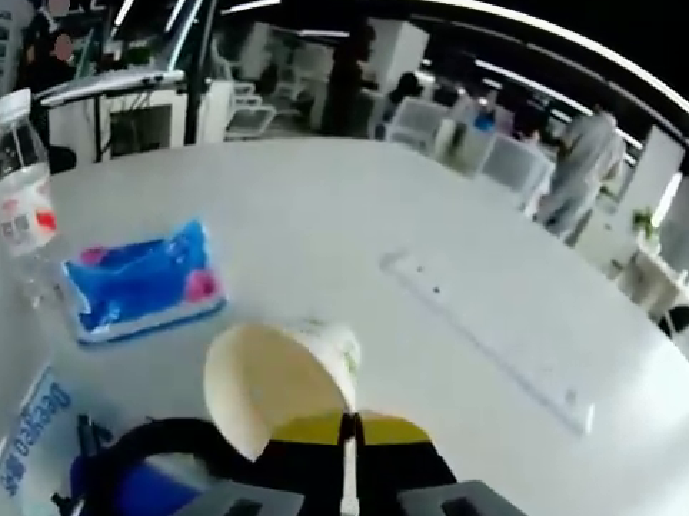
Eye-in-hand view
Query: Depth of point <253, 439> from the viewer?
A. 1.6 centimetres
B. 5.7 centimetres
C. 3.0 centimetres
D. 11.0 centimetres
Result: D
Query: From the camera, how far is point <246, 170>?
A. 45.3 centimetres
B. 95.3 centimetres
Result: A
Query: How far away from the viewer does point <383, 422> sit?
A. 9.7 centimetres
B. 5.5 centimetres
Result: A
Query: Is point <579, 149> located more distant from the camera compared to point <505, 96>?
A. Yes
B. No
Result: B
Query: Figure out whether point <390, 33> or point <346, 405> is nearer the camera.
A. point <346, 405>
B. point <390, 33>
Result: A
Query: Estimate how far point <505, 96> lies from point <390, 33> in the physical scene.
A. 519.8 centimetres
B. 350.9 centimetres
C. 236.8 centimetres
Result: C
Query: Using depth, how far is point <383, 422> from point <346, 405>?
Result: 1.6 centimetres
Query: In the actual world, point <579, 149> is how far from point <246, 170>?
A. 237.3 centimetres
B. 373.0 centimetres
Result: A
